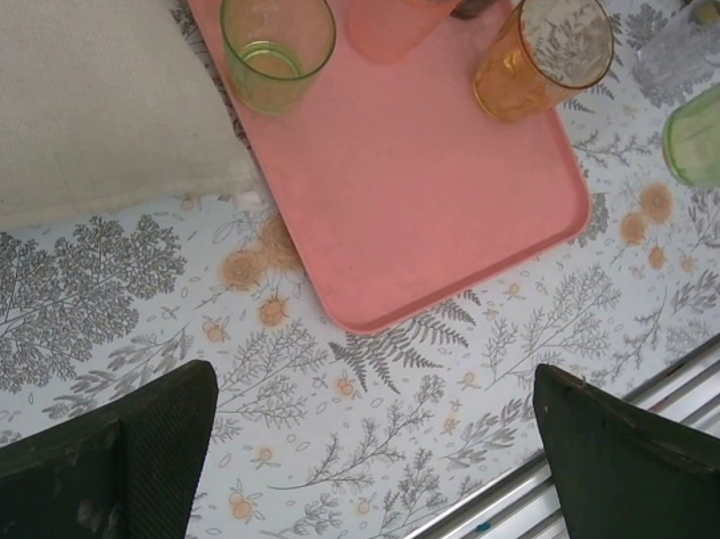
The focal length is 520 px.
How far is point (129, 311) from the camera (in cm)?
36.8
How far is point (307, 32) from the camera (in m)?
0.369
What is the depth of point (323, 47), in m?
0.352
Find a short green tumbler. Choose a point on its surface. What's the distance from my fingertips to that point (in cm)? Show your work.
Where the fingertips would meet: pixel (372, 373), depth ≈ 14.9 cm
Short green tumbler: pixel (276, 40), depth ≈ 39.5 cm
Forward = object depth − fingertip depth = 39.5 − 14.9 = 24.6 cm
Right of the fingertips ≈ -7.1 cm
Down from the fingertips ≈ -22.3 cm
Straight-line distance = √(forward² + right² + down²) = √(24.6² + (-7.1)² + (-22.3)²) = 34.0 cm
